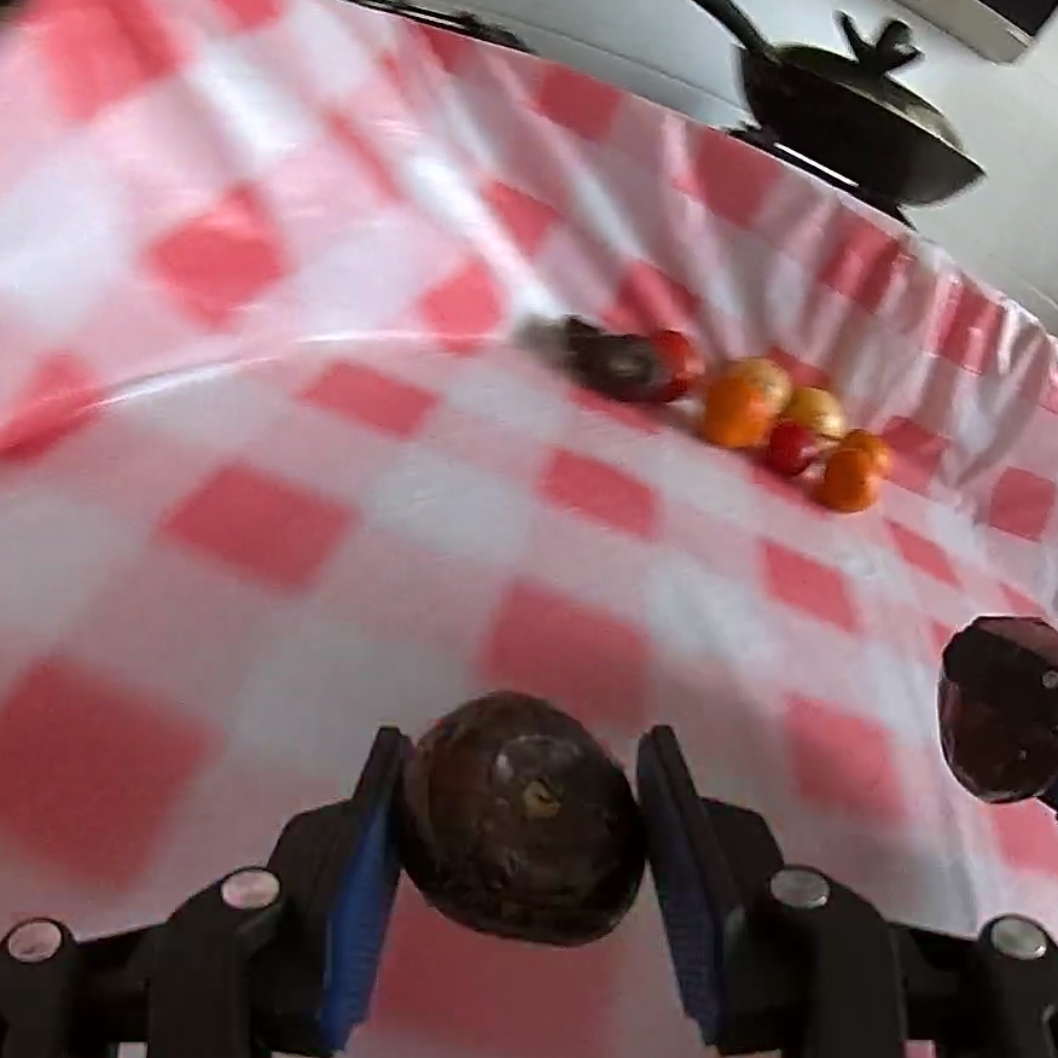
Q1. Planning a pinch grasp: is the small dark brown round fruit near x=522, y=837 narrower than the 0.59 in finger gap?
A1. no

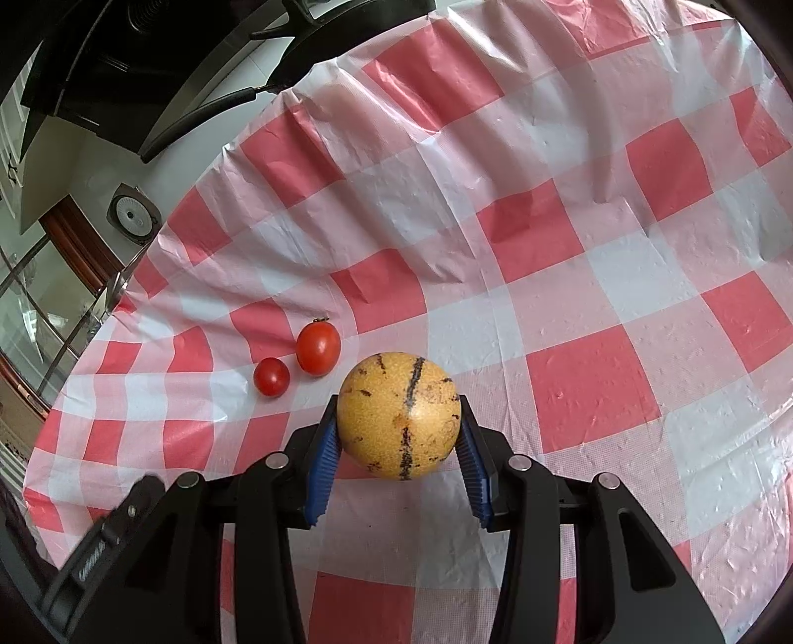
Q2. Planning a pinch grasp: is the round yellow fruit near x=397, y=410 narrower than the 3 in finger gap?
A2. yes

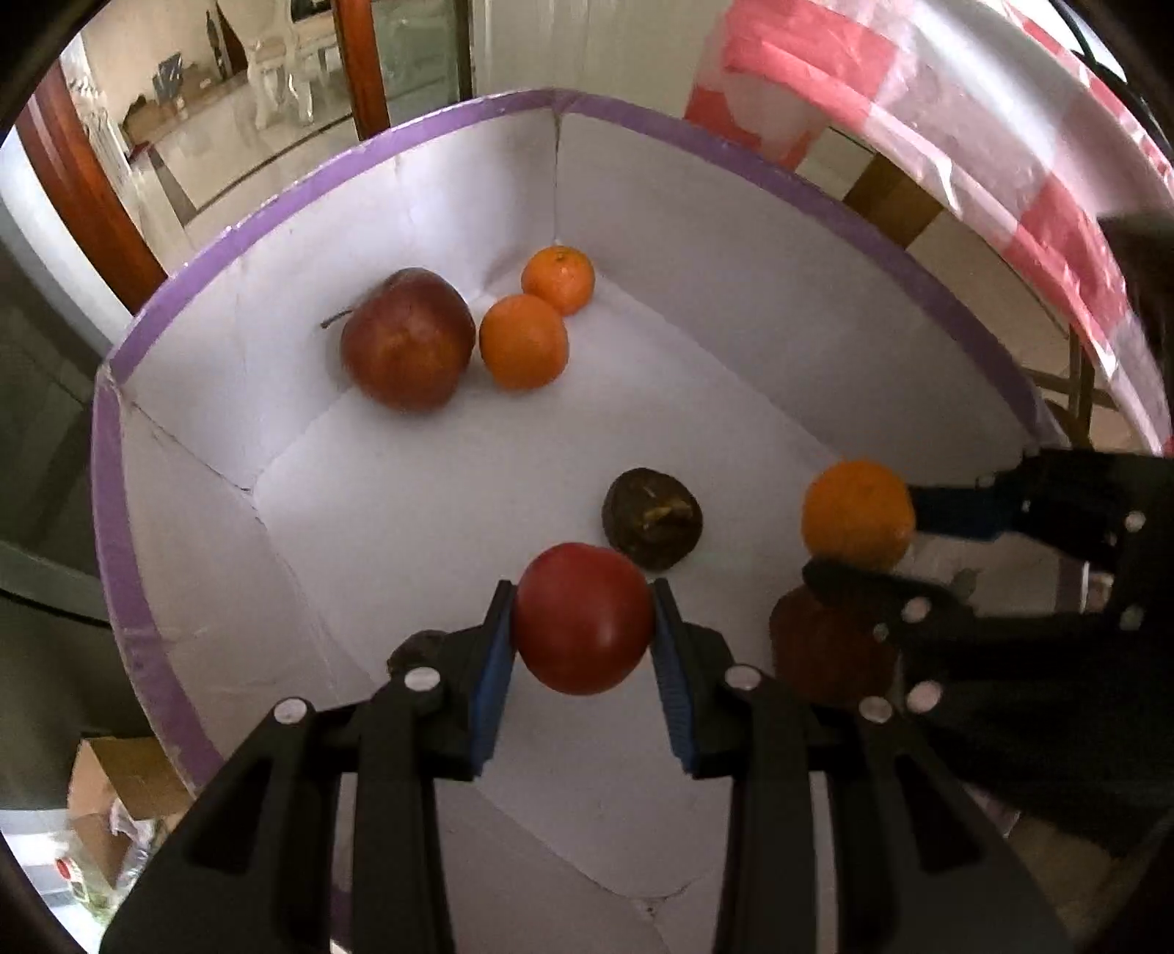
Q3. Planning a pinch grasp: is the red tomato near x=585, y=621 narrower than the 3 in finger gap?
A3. yes

